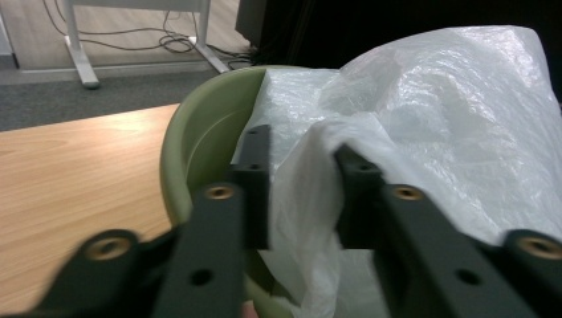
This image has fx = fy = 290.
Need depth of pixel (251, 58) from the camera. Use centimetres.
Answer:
207.8
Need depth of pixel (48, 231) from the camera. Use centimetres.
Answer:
27.9
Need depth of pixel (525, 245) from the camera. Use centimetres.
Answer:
5.7
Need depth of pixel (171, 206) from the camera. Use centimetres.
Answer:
11.3
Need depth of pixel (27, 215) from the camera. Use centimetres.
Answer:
28.5
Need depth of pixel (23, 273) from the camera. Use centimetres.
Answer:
24.9
